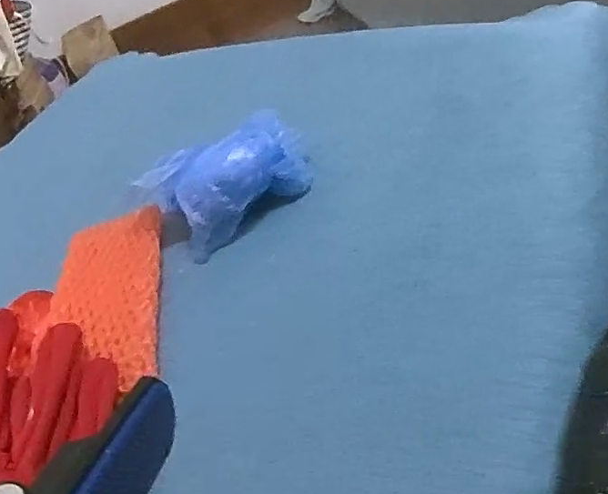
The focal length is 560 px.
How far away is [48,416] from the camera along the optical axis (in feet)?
0.624

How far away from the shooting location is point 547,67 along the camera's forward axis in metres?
0.340

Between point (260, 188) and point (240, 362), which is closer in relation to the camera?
point (240, 362)

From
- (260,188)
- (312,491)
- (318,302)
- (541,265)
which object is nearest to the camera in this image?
(312,491)

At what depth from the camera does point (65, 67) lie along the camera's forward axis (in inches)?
91.73

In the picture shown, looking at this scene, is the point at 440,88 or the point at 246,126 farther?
the point at 440,88

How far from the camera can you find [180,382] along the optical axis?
24.4cm

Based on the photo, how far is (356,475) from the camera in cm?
18.6

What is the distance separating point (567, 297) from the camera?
20.8 centimetres

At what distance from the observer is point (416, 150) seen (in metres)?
0.312

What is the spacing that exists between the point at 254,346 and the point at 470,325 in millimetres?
94

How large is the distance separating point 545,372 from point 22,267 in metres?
0.343

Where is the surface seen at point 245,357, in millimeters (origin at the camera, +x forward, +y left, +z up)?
(243, 26, -49)

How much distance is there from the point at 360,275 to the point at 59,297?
0.160m

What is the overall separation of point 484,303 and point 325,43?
326 millimetres

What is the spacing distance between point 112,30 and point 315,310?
2491 mm

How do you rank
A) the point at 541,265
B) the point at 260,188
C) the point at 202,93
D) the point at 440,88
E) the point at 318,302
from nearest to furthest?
the point at 541,265, the point at 318,302, the point at 260,188, the point at 440,88, the point at 202,93

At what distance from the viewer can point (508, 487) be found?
0.535 ft

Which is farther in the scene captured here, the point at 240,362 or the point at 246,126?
the point at 246,126

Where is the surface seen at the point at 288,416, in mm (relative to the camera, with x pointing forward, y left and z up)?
(213, 7, -66)

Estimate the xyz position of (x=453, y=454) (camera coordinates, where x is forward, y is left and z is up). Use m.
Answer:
(0.179, -0.049, -0.072)

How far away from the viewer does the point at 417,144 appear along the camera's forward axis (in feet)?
1.041

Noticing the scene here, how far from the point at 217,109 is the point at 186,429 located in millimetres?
281
